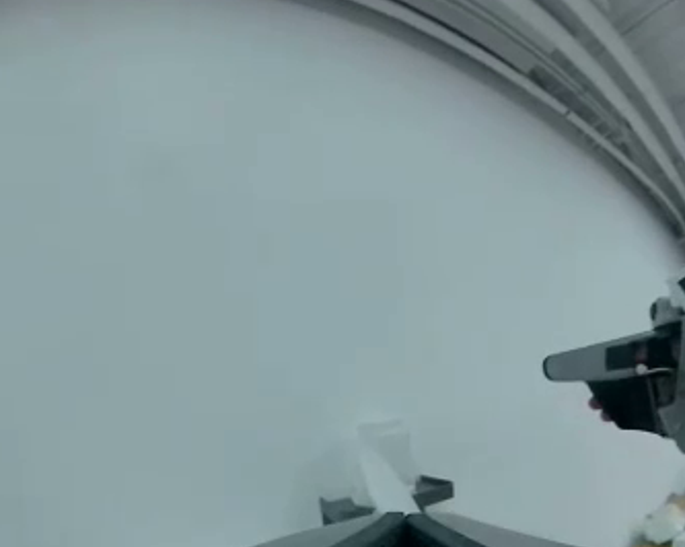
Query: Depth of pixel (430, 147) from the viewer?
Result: 80.6 centimetres
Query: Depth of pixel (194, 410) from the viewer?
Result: 35.2 centimetres
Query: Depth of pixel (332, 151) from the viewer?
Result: 65.3 centimetres
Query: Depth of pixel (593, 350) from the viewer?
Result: 19.3 centimetres
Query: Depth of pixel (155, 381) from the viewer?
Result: 35.3 centimetres
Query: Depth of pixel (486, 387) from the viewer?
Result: 52.4 centimetres
